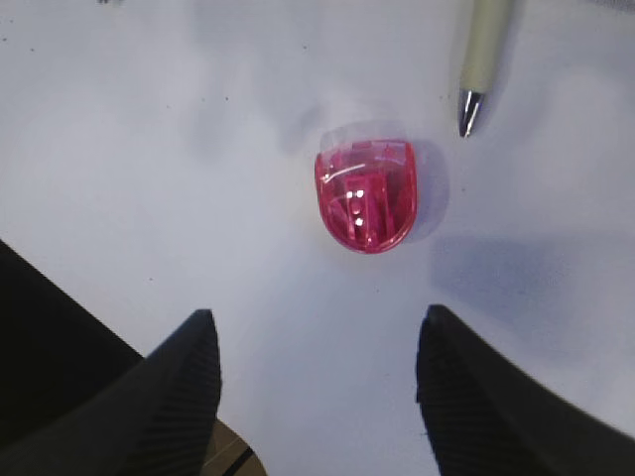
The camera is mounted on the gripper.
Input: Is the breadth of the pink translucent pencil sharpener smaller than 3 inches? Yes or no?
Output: Yes
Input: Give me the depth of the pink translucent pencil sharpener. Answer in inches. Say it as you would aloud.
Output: Seven inches
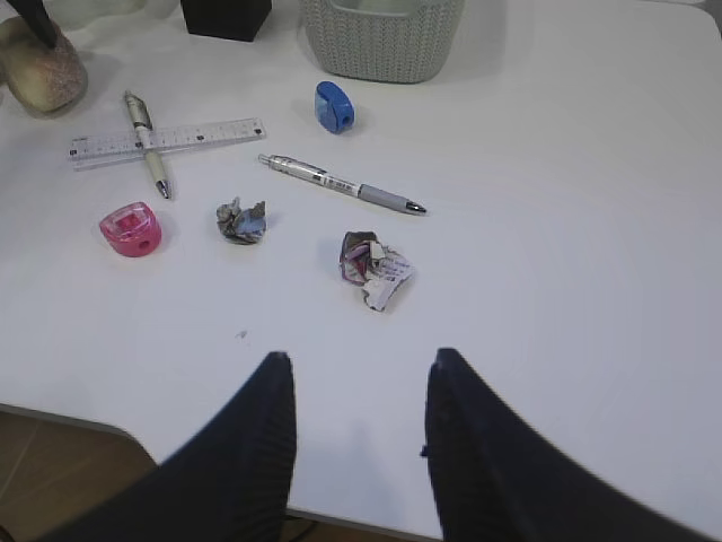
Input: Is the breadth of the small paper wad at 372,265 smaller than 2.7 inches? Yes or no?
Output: Yes
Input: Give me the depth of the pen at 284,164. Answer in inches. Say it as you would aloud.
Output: Eighteen inches
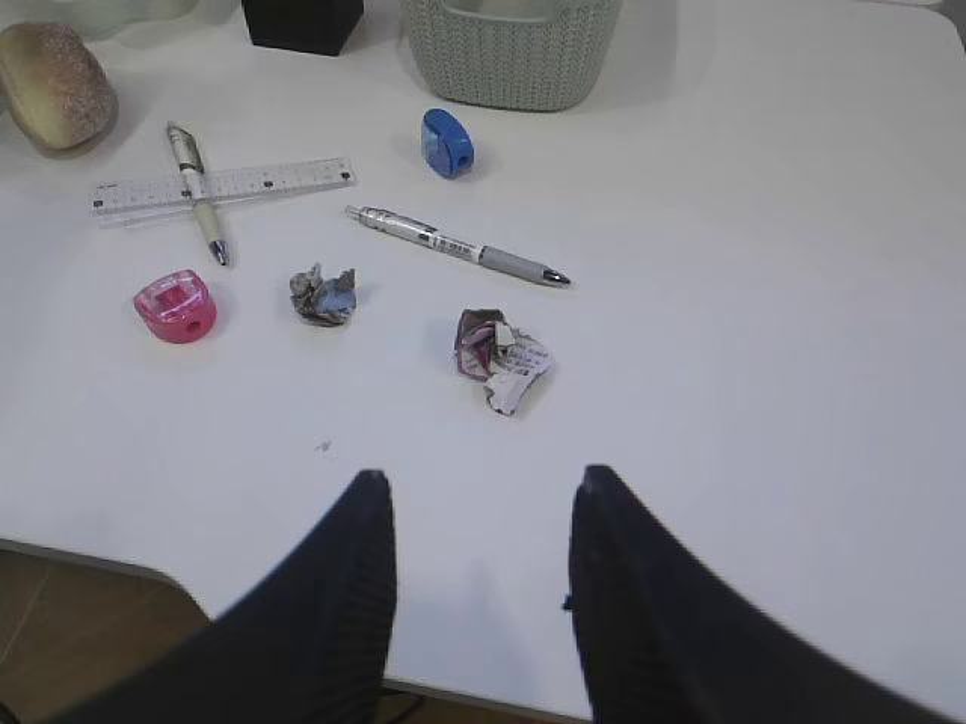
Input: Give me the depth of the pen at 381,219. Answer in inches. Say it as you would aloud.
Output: Eighteen inches
